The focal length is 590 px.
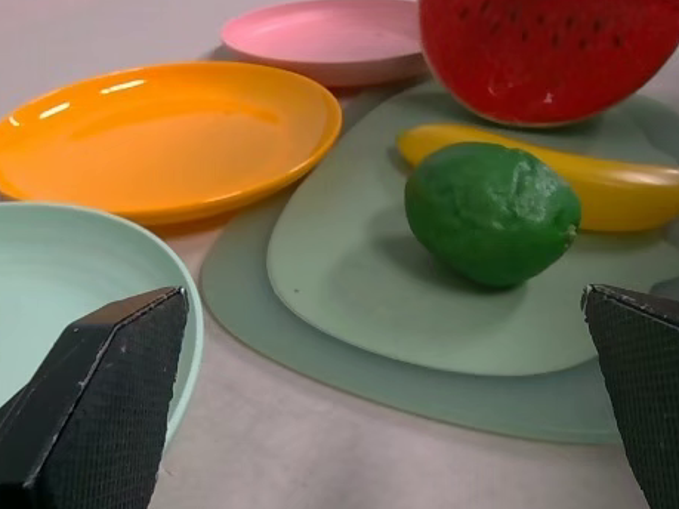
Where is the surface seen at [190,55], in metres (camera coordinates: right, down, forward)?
(-0.121, -0.161, 0.469)

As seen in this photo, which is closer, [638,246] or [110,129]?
[638,246]

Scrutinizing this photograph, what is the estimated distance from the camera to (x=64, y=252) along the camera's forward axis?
0.786ft

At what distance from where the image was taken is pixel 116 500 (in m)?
0.071

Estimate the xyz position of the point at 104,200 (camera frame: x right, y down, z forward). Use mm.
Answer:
(-115, -26, 283)

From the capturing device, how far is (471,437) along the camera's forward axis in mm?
180

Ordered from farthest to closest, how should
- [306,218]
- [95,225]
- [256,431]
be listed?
[306,218]
[95,225]
[256,431]

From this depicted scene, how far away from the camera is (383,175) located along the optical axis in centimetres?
30.3

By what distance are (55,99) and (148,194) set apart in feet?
0.382

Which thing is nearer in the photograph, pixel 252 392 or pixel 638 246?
pixel 252 392

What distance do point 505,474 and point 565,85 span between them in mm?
242

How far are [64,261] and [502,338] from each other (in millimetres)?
176

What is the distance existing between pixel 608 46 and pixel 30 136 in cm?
32.5

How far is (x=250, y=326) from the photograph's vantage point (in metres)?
0.218

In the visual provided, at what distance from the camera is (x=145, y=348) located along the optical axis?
8.1 centimetres

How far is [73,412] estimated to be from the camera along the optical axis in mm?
62

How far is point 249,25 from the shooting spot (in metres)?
0.487

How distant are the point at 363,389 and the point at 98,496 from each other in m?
0.134

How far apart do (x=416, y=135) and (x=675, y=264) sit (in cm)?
13.4

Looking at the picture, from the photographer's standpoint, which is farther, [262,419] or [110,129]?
[110,129]

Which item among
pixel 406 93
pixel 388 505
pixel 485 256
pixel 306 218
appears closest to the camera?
pixel 388 505

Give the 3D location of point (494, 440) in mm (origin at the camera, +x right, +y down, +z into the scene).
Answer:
(48, 57, 180)

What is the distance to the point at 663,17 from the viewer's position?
12.13 inches
